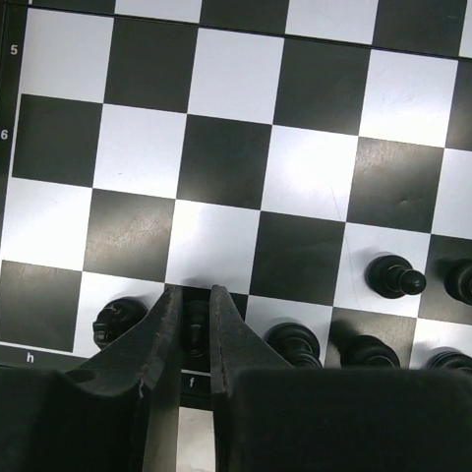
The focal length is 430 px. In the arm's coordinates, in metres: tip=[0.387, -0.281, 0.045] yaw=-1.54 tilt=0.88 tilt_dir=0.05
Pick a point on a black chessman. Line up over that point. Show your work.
Black chessman: at (196, 329)
Spot straight below the gripper: (199, 291)
Error right in the picture ≈ 0.000 m
Error up in the picture ≈ -0.012 m
Picture right, in the arm's axes = (cos(yaw), sin(yaw)) = (cos(-1.54), sin(-1.54)) = (0.031, -1.000)
Picture up, in the arm's axes = (-sin(yaw), cos(yaw)) = (1.000, 0.031)
Move = error right × picture right + error up × picture up = 0.000 × (0.031, -1.000) + (-0.012) × (1.000, 0.031) = (-0.012, 0.000) m
Target = tip + move = (0.387, -0.281) + (-0.012, 0.000) = (0.375, -0.281) m
Length of the move = √((-0.012)² + 0.000²) = 0.012 m
Lined up before the move (within 0.02 m)? 0.012 < 0.02, so yes
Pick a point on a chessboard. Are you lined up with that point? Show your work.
Chessboard: at (309, 187)
Spot straight below the gripper: (199, 291)
Error right in the picture ≈ 0.040 m
Error up in the picture ≈ 0.038 m
Picture right, in the arm's axes = (cos(yaw), sin(yaw)) = (cos(-1.54), sin(-1.54)) = (0.031, -1.000)
Picture up, in the arm's axes = (-sin(yaw), cos(yaw)) = (1.000, 0.031)
Move = error right × picture right + error up × picture up = 0.040 × (0.031, -1.000) + 0.038 × (1.000, 0.031) = (0.039, -0.039) m
Target = tip + move = (0.387, -0.281) + (0.039, -0.039) = (0.426, -0.320) m
Length of the move = √(0.039² + (-0.039)²) = 0.055 m
Lined up (within 0.02 m)? 0.055 ≥ 0.02, so no
